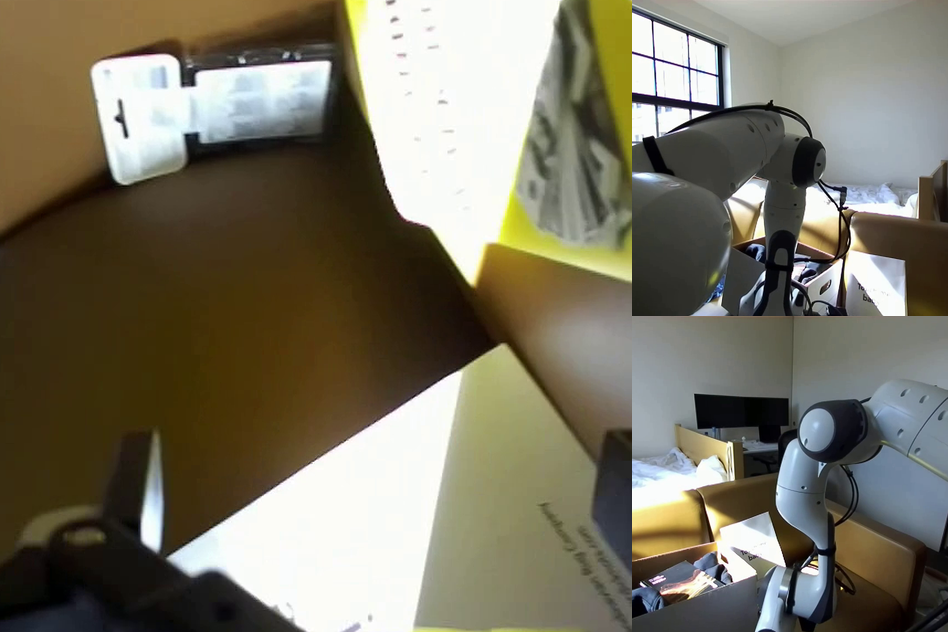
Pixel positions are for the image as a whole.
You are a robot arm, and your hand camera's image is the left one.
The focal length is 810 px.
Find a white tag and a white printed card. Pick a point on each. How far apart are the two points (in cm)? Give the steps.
White tag: at (258, 101), depth ≈ 58.3 cm
White printed card: at (514, 502), depth ≈ 39.1 cm
Offset across the image ≈ 28.6 cm
Depth offset = 58.3 − 39.1 = 19.2 cm
Distance = √(offset across the image² + depth offset²) = √(28.6² + 19.2²) = 34.4 cm
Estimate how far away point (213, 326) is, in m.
0.534
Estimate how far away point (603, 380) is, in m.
0.348
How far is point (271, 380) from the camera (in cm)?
50.2
